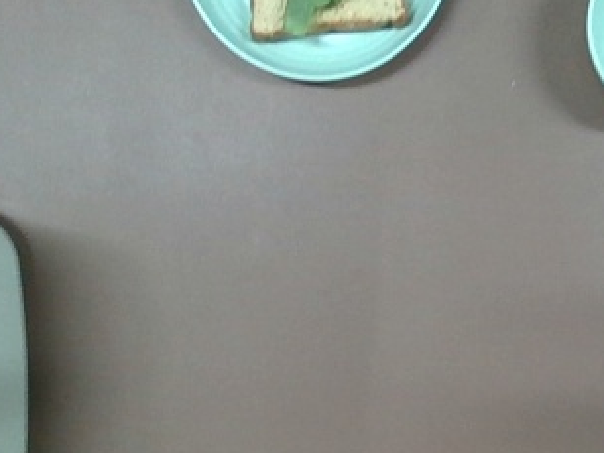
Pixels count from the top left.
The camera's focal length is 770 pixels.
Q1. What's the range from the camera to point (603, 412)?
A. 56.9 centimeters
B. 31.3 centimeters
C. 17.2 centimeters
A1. A

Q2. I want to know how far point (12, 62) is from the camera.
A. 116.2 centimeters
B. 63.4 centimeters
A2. B

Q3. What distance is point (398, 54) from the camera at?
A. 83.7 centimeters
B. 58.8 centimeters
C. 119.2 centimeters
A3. B

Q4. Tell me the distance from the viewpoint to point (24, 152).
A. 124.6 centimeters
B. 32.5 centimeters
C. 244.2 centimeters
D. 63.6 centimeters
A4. D

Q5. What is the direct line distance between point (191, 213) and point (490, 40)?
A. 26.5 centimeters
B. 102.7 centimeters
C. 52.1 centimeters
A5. A

